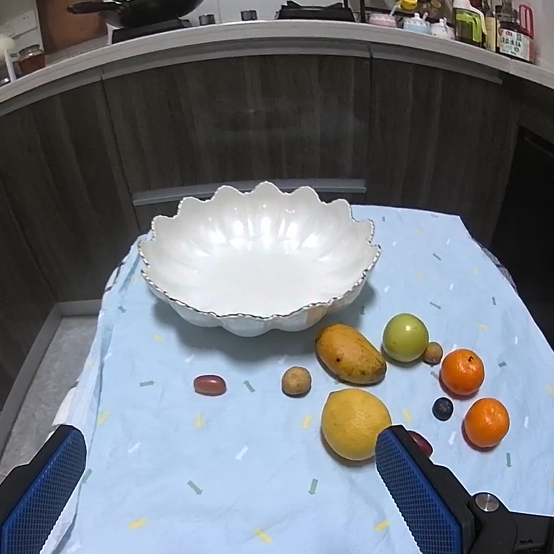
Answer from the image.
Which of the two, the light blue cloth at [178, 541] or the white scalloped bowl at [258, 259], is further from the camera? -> The white scalloped bowl.
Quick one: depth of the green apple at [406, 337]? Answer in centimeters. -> ~31.0 cm.
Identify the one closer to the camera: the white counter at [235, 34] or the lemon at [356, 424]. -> The lemon.
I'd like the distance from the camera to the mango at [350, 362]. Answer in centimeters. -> ~31.1 cm.
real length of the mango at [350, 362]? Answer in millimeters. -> ~76 mm.
